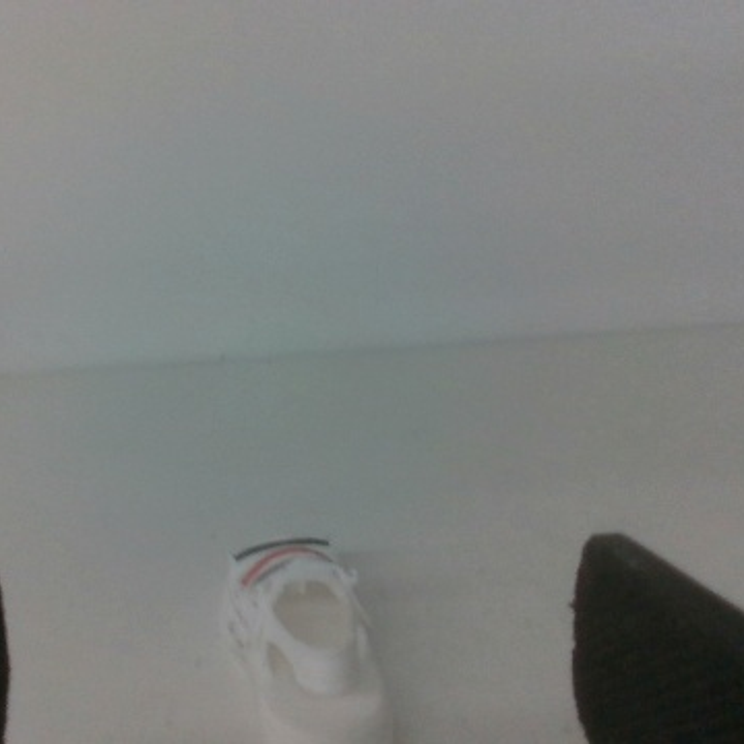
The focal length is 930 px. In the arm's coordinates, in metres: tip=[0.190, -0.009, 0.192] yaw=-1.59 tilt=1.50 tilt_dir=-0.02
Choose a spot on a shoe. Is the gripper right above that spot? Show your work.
Shoe: at (304, 641)
Spot straight below the gripper: below the image
Offset right in the image ≈ 0.004 m
Offset up in the image ≈ 0.170 m
Image right, in the arm's axes = (cos(yaw), sin(yaw)) = (cos(-1.59), sin(-1.59)) = (-0.019, -1.000)
Image up, in the arm's axes = (-sin(yaw), cos(yaw)) = (1.000, -0.019)
Move = offset right × image right + offset up × image up = 0.004 × (-0.019, -1.000) + 0.170 × (1.000, -0.019) = (0.170, -0.007) m
Goal = tip + move = (0.190, -0.009) + (0.170, -0.007) = (0.360, -0.016) m
Length of the move = √(0.170² + (-0.007)²) = 0.170 m
Lined up (within 0.02 m)? 0.170 ≥ 0.02, so no
